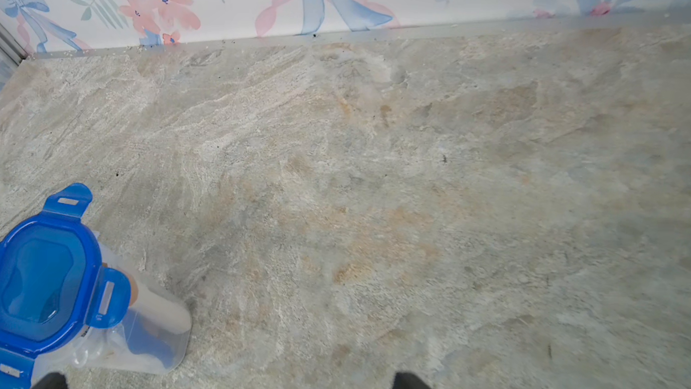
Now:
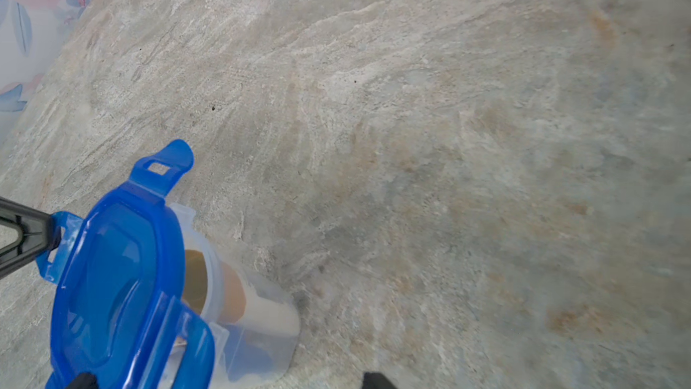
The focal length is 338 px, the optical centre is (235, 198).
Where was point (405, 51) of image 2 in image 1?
[247, 125]
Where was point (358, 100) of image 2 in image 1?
[220, 159]
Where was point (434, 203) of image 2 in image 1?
[270, 219]
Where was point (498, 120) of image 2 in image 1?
[300, 164]
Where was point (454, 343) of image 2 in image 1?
[286, 305]
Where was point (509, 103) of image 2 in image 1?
[305, 153]
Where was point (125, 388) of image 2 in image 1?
moved
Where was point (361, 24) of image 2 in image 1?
[219, 108]
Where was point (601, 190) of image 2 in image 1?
[351, 198]
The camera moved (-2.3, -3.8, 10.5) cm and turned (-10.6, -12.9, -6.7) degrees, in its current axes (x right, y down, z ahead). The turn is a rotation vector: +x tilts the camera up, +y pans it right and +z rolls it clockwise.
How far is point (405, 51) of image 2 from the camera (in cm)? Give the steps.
In image 1: (247, 125)
Lens distortion: small, but non-square pixels can throw off triangulation
Depth ~ 29.4 cm
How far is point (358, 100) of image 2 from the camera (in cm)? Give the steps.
In image 1: (220, 159)
Lens distortion: small
With the camera's turn undone = (220, 159) rotated by (10.6, 12.9, 6.7) degrees = (307, 95)
Shift in x = 307 - 358 = -51 px
Pixels from centre = 307 - 235 = 72 px
Depth = (focal length * move right - pixels from centre * move ahead) / shift = (338 * (-2.3) - 72 * 10.5) / (-51) = (-777.4 - 756) / (-51) = -1533.4 / (-51) = 30.1 cm
